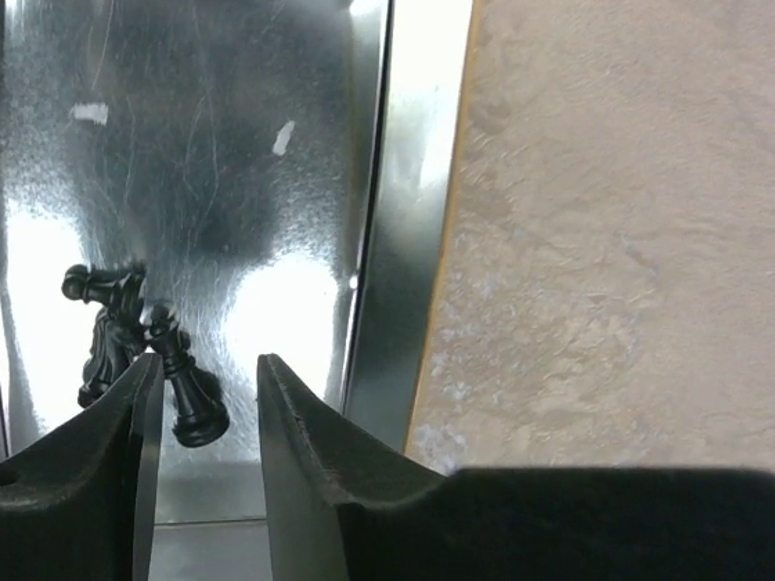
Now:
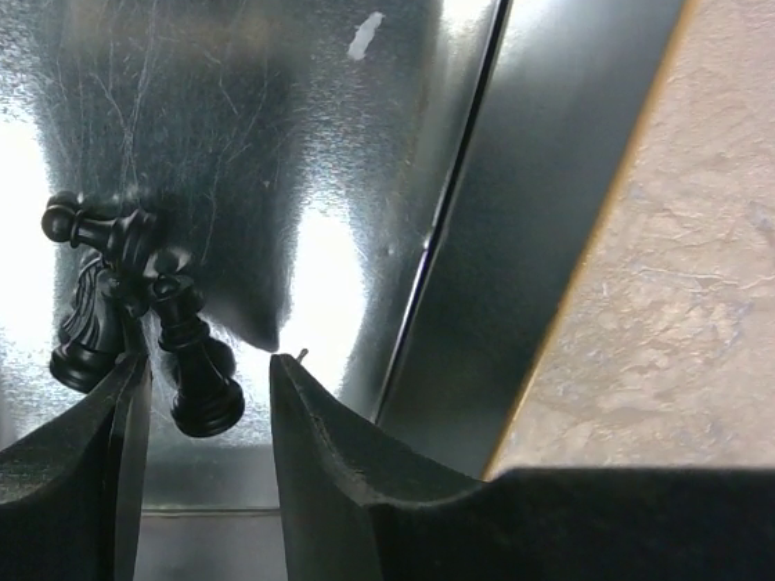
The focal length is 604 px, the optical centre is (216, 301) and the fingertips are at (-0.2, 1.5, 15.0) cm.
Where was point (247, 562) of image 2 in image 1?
[242, 567]
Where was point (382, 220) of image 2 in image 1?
[318, 268]
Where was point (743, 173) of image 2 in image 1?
[602, 210]
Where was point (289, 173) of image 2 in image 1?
[242, 238]
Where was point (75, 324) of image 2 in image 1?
[93, 365]
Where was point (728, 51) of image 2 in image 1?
[562, 124]
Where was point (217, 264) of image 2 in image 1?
[197, 311]
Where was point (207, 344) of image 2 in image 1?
[195, 373]
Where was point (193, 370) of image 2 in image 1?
[186, 393]
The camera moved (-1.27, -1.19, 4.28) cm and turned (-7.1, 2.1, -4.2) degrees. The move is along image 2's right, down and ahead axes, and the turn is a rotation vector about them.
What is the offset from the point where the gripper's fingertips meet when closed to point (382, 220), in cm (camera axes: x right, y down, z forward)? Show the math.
Match in image 1: (318, 268)
Lens distortion: small
With the camera's turn undone = (318, 268) rotated by (7.1, -2.1, 4.2) degrees = (302, 199)
Shift in x = 302 - 382 = -80 px
Pixels from centre = 302 - 216 = 86 px
Depth = (focal length · move right - pixels from centre · move ahead) / shift = (604 · (-1.27) - 86 · 4.28) / (-80) = (-767.08 - 368.08) / (-80) = -1135.16 / (-80) = 14.2 cm
Right of the camera = (x - centre x) · depth / focal length = (382 - 216) · 14.2 / 604 = 3.9 cm
Down from the camera = (y - centre y) · depth / focal length = (220 - 301) · 14.2 / 604 = -1.9 cm
From the fingertips = (right, down, depth) - fingertips = (3.9, -1.9, 14.2) - (-0.2, 1.5, 15.0) = (4.1, -3.4, -0.8) cm
Between the fingers? no
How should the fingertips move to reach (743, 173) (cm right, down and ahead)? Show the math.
Match in image 1: (602, 210)
Lens distortion: small
With the camera's turn undone = (602, 210) rotated by (7.1, -2.1, 4.2) degrees = (588, 163)
Shift in x = 588 - 743 = -155 px
Pixels from centre = 588 - 216 = 372 px
Depth = (focal length · move right - pixels from centre · move ahead) / shift = (604 · (-1.27) - 372 · 4.28) / (-155) = (-767.08 - 1592.16) / (-155) = -2359.24 / (-155) = 15.2 cm
Right of the camera ≈ 13.5 cm
Down from the camera ≈ -3.3 cm
From the fingertips = (right, down, depth) - fingertips = (13.5, -3.3, 15.2) - (-0.2, 1.5, 15.0) = (13.7, -4.8, 0.2) cm
Between the fingers? no
